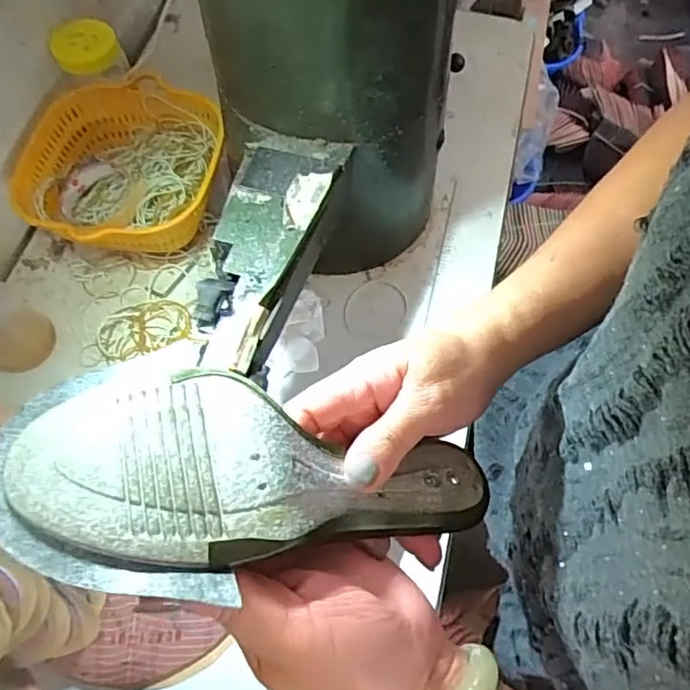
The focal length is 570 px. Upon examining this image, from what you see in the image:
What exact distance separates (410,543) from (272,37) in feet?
1.15

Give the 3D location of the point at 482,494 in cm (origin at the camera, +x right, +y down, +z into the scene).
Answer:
(7.5, 8.2, 30.9)

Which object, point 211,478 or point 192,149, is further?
point 192,149

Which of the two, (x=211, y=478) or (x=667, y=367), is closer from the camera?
(x=667, y=367)

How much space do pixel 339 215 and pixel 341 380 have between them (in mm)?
326

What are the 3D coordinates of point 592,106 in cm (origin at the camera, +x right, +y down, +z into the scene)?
(74.3, -71.6, 170.6)

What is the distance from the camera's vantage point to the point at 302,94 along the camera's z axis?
1.454ft

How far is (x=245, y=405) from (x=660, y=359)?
161 millimetres

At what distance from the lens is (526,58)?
814mm

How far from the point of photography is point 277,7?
390 millimetres

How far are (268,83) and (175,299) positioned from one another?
277mm

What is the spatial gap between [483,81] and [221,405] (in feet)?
2.28

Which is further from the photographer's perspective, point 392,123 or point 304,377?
point 304,377

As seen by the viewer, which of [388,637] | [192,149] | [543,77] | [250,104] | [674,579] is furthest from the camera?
[543,77]

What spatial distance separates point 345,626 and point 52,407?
0.476 feet

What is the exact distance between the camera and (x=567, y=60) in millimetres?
1631

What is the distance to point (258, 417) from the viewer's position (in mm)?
238

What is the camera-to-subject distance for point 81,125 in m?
0.68

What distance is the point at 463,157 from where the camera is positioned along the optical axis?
2.388ft

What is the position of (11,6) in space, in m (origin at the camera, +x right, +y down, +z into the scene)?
(-0.358, -0.363, 0.632)

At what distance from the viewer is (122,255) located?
0.65 metres

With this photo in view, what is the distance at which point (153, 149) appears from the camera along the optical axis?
2.115 feet

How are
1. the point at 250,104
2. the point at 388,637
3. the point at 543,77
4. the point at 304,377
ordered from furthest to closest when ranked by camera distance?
the point at 543,77 > the point at 304,377 > the point at 250,104 > the point at 388,637
